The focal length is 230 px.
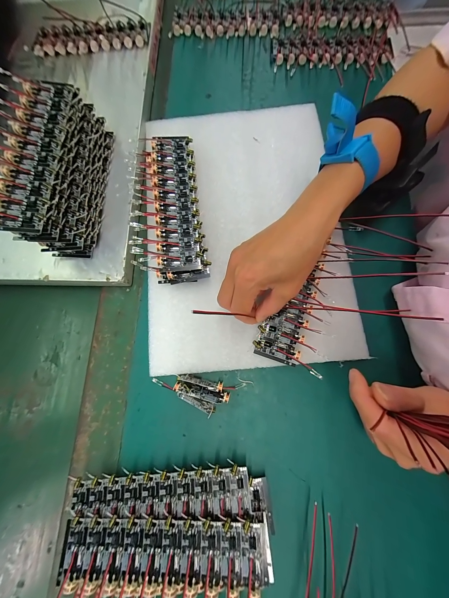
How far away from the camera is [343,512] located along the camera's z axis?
20.2cm

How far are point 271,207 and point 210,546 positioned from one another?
31.9cm

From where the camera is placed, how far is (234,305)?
0.615ft

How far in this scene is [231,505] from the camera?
0.631 feet

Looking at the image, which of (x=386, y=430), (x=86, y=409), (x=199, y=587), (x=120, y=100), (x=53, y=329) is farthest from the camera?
(x=120, y=100)

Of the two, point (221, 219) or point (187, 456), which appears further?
point (221, 219)

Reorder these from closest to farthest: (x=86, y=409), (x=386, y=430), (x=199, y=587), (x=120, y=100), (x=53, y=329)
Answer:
(x=386, y=430) → (x=199, y=587) → (x=86, y=409) → (x=53, y=329) → (x=120, y=100)

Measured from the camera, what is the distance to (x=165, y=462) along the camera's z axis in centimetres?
21.1

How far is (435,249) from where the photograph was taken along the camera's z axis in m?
0.203

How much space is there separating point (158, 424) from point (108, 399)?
5.9cm

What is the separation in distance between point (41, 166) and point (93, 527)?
32.1 cm

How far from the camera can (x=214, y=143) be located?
0.917ft

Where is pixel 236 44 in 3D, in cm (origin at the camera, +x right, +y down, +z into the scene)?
(1.8, -37.1, 33.1)

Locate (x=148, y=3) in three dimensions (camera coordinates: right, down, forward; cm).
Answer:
(-11.1, -43.2, 33.1)

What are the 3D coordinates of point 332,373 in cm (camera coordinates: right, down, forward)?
(10.7, 7.4, 22.7)

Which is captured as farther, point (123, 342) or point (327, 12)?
point (327, 12)

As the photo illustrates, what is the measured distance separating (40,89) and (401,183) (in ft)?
1.197

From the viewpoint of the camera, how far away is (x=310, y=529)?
20.2 centimetres

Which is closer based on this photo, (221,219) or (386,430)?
(386,430)

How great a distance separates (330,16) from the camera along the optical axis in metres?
0.330

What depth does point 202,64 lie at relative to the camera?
319 millimetres

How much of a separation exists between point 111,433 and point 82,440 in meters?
0.032

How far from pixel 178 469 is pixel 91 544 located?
0.273 feet
